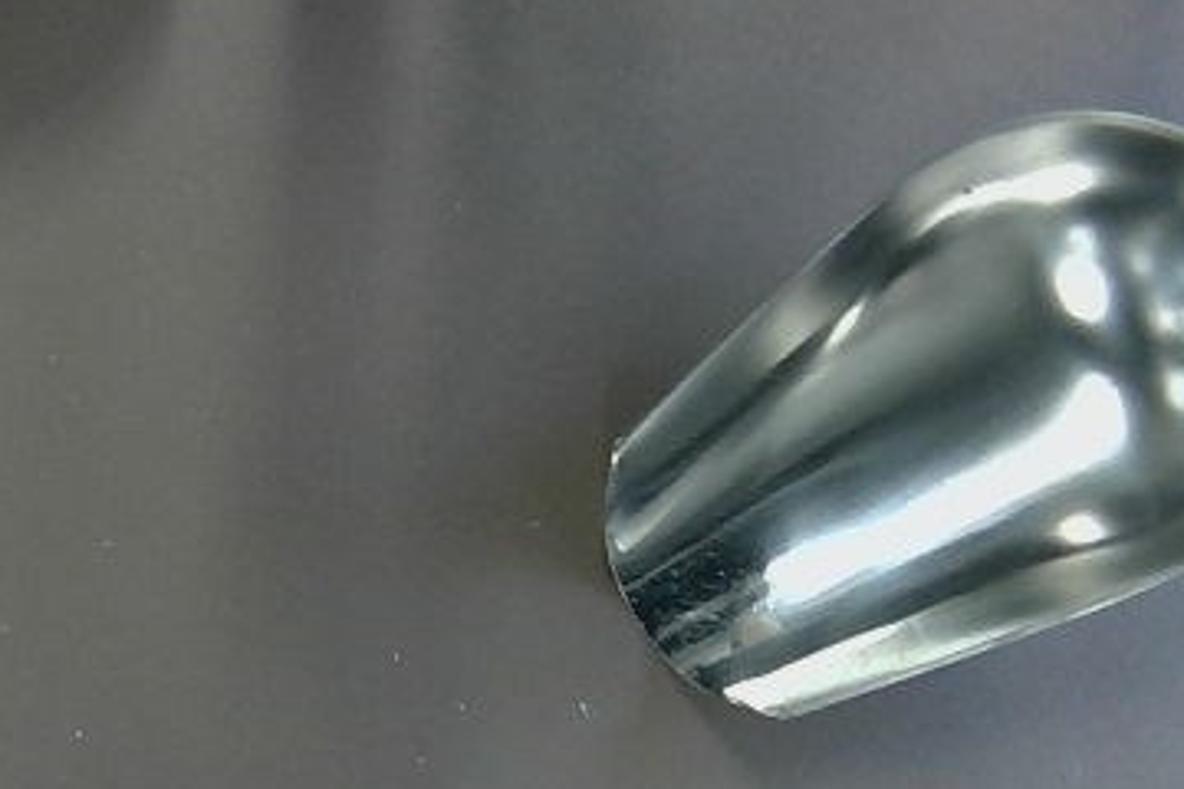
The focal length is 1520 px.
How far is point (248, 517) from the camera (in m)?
0.353
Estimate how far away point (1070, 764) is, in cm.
33.5
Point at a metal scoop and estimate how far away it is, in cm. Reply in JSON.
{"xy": [1133, 425], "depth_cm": 27.3}
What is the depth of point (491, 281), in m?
0.354
